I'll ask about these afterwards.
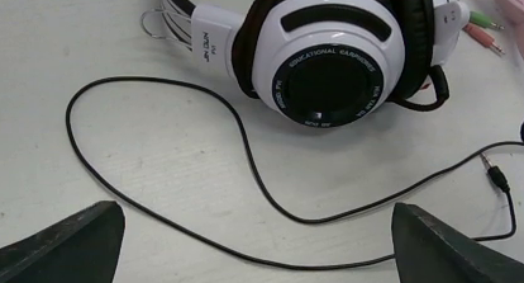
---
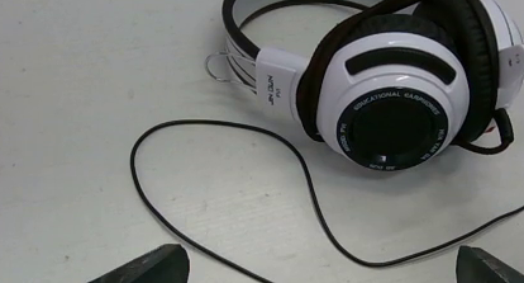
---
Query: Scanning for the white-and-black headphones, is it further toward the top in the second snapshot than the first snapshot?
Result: No
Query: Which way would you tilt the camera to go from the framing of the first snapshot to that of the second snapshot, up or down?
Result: Up
